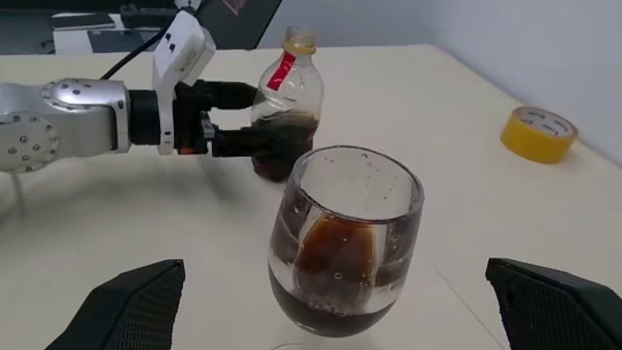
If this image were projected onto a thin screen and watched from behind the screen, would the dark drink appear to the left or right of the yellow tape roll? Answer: right
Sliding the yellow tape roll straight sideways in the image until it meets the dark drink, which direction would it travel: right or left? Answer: left
